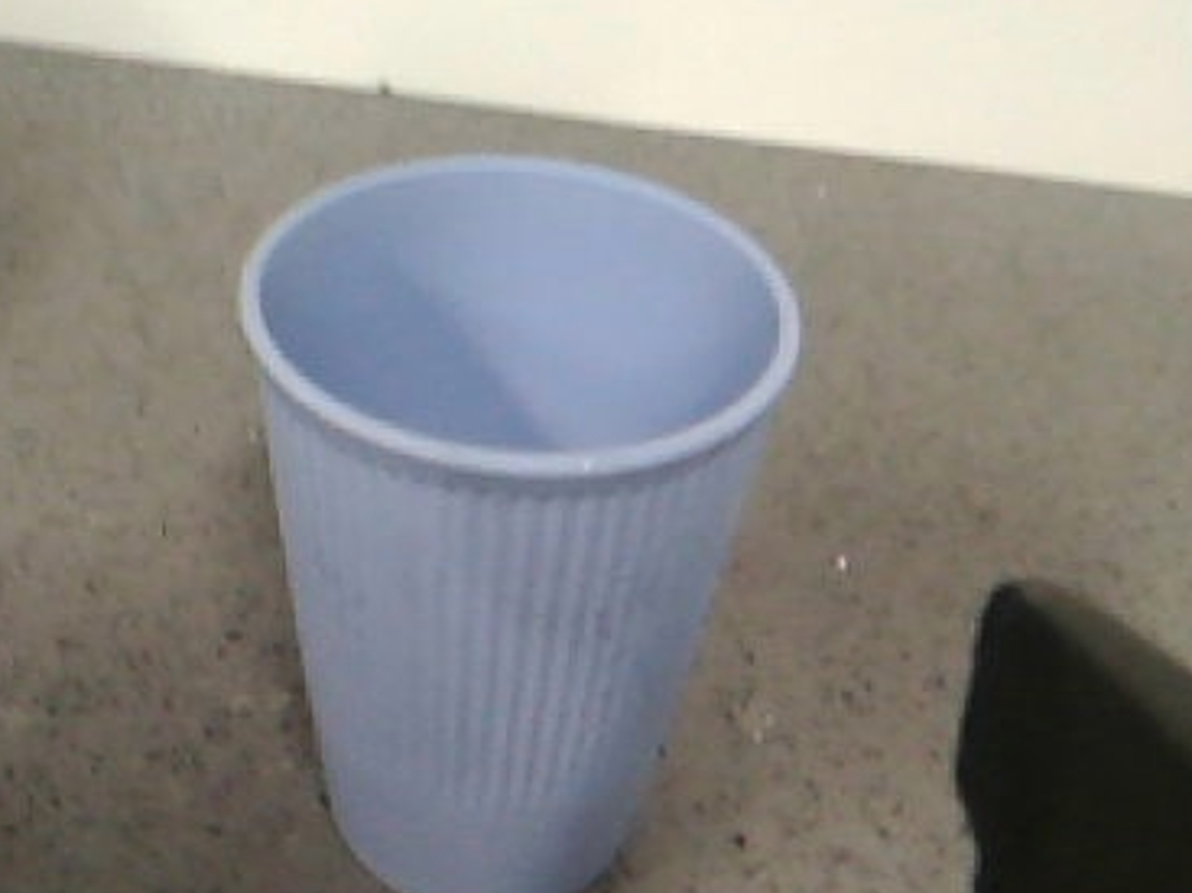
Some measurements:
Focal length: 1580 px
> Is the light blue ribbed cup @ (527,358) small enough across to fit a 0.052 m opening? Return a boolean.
False
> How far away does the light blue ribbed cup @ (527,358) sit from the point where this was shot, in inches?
10.9 in
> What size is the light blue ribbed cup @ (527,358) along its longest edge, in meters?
0.118 m
